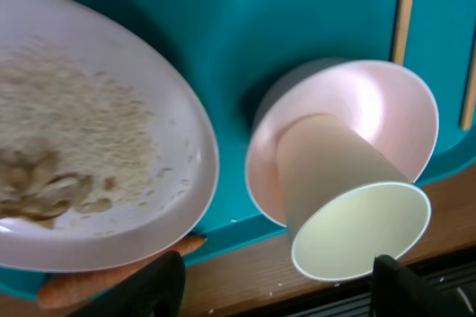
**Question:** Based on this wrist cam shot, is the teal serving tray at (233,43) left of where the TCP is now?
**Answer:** Yes.

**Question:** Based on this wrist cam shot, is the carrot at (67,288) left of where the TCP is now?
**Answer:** Yes.

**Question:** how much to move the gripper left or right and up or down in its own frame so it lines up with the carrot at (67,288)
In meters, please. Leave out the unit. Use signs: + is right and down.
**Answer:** (-0.163, 0.114)

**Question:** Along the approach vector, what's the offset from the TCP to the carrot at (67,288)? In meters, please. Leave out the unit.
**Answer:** 0.086

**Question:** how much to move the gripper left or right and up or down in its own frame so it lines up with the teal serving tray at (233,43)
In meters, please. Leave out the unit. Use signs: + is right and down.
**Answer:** (-0.025, -0.060)

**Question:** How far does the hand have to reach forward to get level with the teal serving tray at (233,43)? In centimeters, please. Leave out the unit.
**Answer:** 10.8

